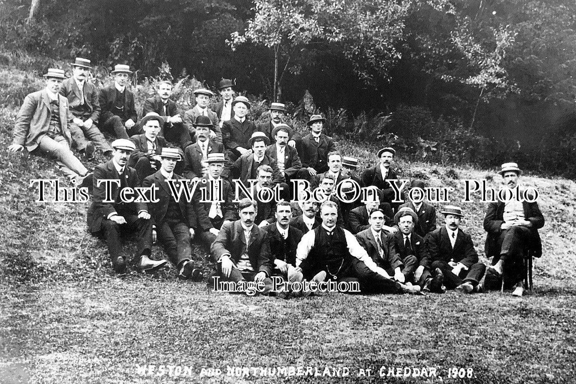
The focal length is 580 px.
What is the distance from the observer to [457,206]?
6.75m

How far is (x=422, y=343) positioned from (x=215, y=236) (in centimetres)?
251

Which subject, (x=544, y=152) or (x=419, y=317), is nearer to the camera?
(x=419, y=317)

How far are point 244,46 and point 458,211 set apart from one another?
10.8ft

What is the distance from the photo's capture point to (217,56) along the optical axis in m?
7.35

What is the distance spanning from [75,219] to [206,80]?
2.33 m

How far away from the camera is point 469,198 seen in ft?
22.5

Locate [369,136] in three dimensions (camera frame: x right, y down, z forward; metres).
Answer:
(1.02, -0.70, 7.19)

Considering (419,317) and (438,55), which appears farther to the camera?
(438,55)

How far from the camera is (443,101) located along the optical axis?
24.3 ft

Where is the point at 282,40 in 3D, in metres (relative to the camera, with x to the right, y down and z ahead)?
(-0.07, -1.90, 7.24)

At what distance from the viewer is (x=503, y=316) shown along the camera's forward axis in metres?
6.31

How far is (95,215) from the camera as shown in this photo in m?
6.29

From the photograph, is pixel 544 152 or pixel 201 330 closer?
pixel 201 330

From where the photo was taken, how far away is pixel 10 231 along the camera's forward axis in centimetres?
652

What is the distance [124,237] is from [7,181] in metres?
1.62

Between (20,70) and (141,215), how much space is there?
2.62 meters

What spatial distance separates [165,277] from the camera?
247 inches

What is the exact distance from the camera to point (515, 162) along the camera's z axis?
714cm

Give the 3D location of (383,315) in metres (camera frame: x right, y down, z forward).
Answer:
(1.03, 1.33, 6.22)

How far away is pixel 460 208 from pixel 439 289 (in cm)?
101
